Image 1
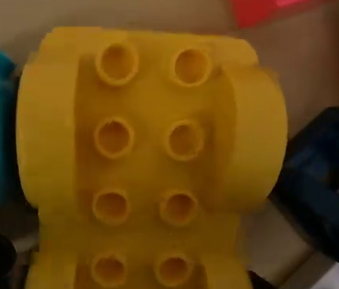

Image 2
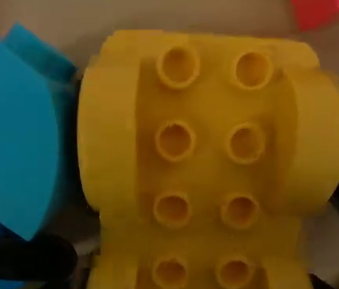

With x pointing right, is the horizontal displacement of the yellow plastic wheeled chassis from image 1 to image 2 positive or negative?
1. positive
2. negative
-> 1.
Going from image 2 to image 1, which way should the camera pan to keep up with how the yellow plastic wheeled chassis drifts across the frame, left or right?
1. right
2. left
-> 2.
